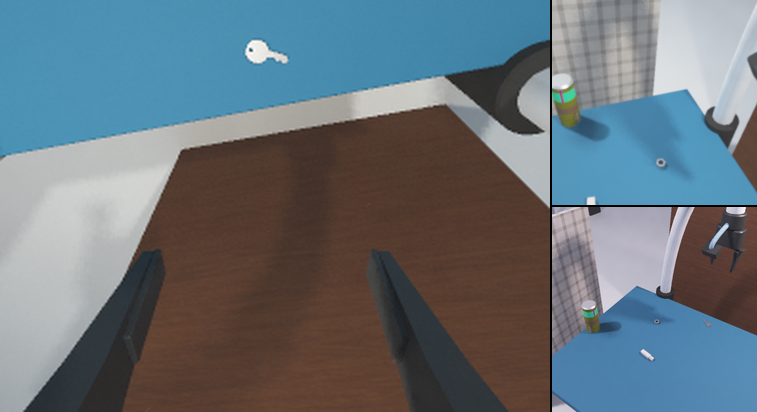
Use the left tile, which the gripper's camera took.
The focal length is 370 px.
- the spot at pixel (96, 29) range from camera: 0.332 m
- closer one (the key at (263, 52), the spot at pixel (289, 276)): the key at (263, 52)
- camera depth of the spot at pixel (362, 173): 0.838 m
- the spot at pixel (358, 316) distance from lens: 0.555 m
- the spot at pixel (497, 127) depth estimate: 1.073 m
